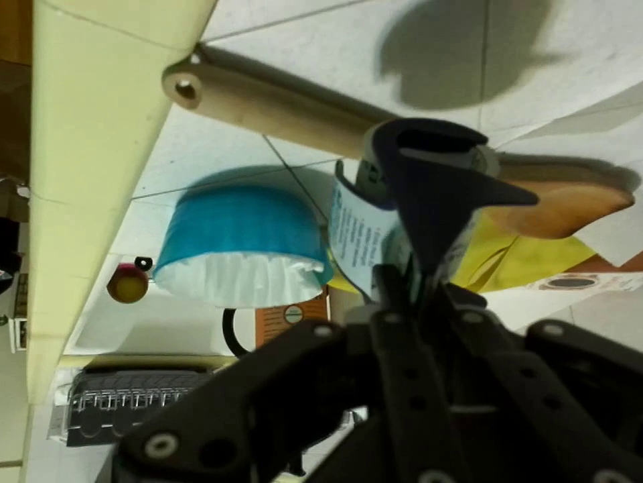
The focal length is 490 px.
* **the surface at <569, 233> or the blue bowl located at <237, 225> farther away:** The surface at <569, 233>.
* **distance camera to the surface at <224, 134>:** 252 mm.
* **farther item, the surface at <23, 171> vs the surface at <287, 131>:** The surface at <23, 171>.
